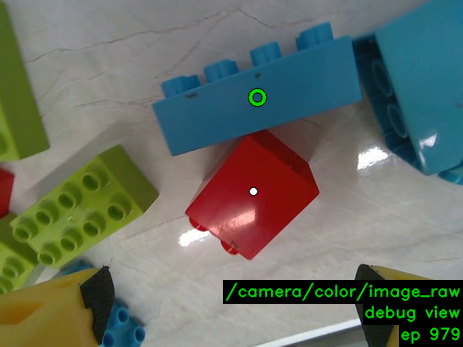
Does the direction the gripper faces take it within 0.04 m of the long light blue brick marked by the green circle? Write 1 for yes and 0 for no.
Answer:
0
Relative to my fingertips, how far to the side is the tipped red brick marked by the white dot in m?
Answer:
Right 0.007 m.
